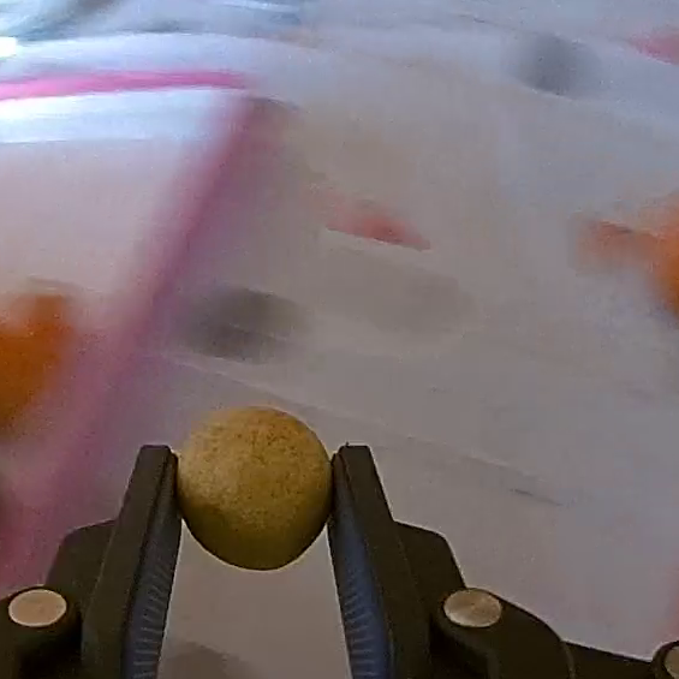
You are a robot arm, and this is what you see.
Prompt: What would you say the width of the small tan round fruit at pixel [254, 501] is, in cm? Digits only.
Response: 2.3

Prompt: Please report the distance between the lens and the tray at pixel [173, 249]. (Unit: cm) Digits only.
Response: 22.4

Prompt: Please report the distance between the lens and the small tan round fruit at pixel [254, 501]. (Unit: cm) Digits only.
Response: 10.3

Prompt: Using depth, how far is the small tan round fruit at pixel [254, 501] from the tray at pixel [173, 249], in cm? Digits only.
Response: 13.0

